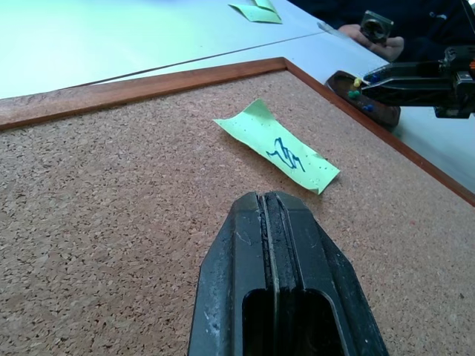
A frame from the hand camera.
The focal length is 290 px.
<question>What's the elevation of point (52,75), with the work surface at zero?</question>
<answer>Around 0.0 centimetres</answer>
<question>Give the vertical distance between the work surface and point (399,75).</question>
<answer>Around 5.3 centimetres</answer>
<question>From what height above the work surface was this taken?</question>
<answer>Around 11.4 centimetres</answer>
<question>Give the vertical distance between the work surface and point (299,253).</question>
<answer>Around 6.5 centimetres</answer>
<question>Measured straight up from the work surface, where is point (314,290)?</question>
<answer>Around 6.6 centimetres</answer>
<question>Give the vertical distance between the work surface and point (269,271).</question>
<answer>Around 6.2 centimetres</answer>
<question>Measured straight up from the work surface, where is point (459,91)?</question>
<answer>Around 6.9 centimetres</answer>
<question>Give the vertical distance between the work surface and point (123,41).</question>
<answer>Around 0.0 centimetres</answer>
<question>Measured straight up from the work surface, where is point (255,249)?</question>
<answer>Around 6.1 centimetres</answer>
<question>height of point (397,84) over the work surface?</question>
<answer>Around 4.8 centimetres</answer>
